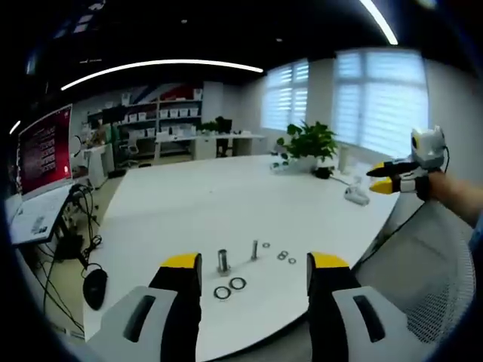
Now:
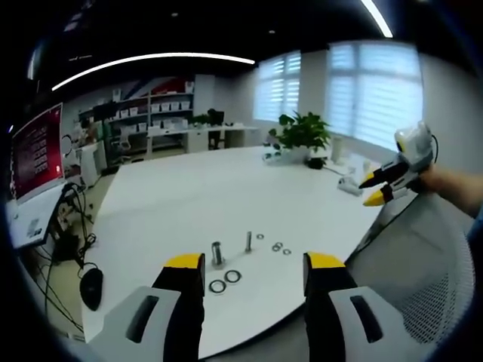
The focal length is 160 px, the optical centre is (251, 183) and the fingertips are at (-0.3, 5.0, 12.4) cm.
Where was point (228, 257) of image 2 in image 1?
[233, 265]
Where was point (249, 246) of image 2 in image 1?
[255, 255]
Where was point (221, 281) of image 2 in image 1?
[226, 288]
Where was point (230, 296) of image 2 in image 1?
[235, 303]
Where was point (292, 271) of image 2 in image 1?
[297, 279]
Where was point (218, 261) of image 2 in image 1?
[224, 268]
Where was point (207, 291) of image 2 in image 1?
[212, 297]
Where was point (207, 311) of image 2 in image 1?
[208, 314]
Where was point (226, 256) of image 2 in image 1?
[231, 263]
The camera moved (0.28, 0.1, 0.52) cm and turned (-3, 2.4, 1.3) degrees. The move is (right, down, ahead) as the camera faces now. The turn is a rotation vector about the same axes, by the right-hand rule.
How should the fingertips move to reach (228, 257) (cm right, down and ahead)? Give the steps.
In image 1: (233, 265)
Lens distortion: small
With the camera's turn undone = (233, 265) rotated by (3, -2.4, -1.3) degrees = (228, 256)
Disparity in y = 256 - 257 = -1 px, too small to triangulate
Depth by eye: about 34.2 cm
Right of the camera: about -5.3 cm
Down from the camera: about 17.3 cm
From the fingertips = (right, down, depth) - fingertips = (-5.3, 17.3, 34.2) - (-0.3, 5.0, 12.4) = (-5.0, 12.3, 21.8) cm
Would closing now pinch that exact spot? no
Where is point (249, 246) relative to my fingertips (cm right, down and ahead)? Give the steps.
In image 1: (255, 255)
Lens distortion: small
With the camera's turn undone = (255, 255) rotated by (3, -2.4, -1.3) degrees = (250, 245)
Disparity in x = 250 - 249 = 1 px, too small to triangulate
Depth by eye: about 35.8 cm
Right of the camera: about -0.4 cm
Down from the camera: about 15.0 cm
From the fingertips = (right, down, depth) - fingertips = (-0.4, 15.0, 35.8) - (-0.3, 5.0, 12.4) = (-0.1, 10.0, 23.4) cm
Would closing now pinch that exact spot? no
